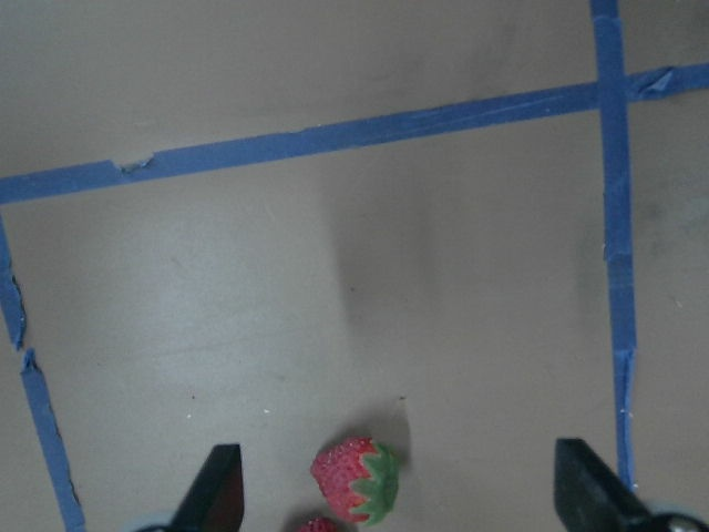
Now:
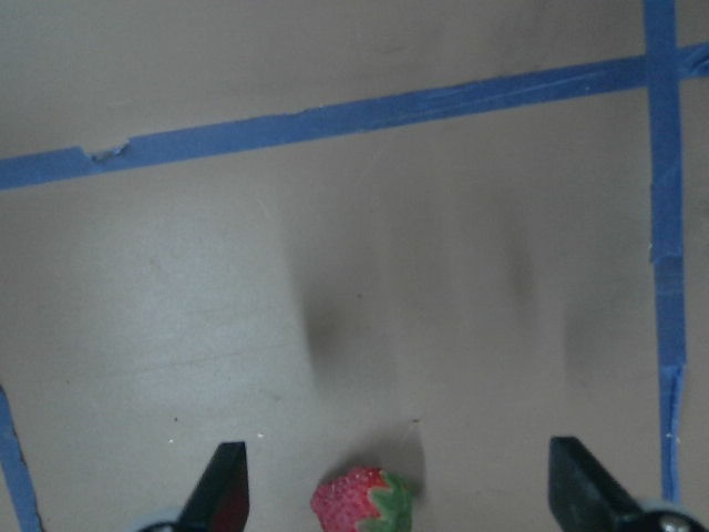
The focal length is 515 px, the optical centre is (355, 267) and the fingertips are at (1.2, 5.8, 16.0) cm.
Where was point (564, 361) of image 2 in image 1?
[531, 346]
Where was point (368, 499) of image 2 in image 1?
[359, 463]
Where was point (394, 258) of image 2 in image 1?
[383, 256]
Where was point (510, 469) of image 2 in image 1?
[485, 440]
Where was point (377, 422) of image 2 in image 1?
[368, 399]
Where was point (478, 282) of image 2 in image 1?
[455, 276]
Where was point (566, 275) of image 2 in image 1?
[532, 271]
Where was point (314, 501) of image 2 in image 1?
[313, 467]
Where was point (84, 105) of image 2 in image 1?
[115, 125]
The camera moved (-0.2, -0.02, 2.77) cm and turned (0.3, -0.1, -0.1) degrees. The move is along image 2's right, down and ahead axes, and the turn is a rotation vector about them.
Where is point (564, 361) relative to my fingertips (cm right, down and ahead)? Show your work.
Same point in image 1: (531, 346)
Lens distortion: small
Without the rotation = (531, 346) rotated by (-0.3, 0.1, 0.1) degrees = (532, 349)
Parallax in x = 532 - 564 = -32 px
Pixels from centre = 532 - 355 = 177 px
Depth = (focal length × move right - pixels from centre × move ahead) / parallax = (515 × (-0.2) - 177 × 2.77) / (-32) = (-103 - 490.29) / (-32) = -593.29 / (-32) = 18.5 cm
Right of the camera = (x - centre x) × depth / focal length = (564 - 355) × 18.5 / 515 = 7.5 cm
Down from the camera = (y - centre y) × depth / focal length = (361 - 267) × 18.5 / 515 = 3.4 cm
Offset = (right, down, depth) - fingertips = (7.5, 3.4, 18.5) - (1.2, 5.8, 16.0) = (6.3, -2.4, 2.5) cm
Between the fingers? no
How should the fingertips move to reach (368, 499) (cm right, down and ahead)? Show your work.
Same point in image 1: (359, 463)
Lens distortion: small
Without the rotation = (359, 463) rotated by (-0.3, 0.1, 0.1) degrees = (360, 466)
Parallax in y = 466 - 499 = -33 px
Pixels from centre = 466 - 267 = 199 px
Depth = (focal length × move down - pixels from centre × move ahead) / parallax = (515 × (-0.02) - 199 × 2.77) / (-33) = (-10.3 - 551.23) / (-33) = -561.53 / (-33) = 17.0 cm
Right of the camera = (x - centre x) × depth / focal length = (368 - 355) × 17.0 / 515 = 0.4 cm
Down from the camera = (y - centre y) × depth / focal length = (499 - 267) × 17.0 / 515 = 7.7 cm
Offset = (right, down, depth) - fingertips = (0.4, 7.7, 17.0) - (1.2, 5.8, 16.0) = (-0.8, 1.9, 1.0) cm
Between the fingers? no
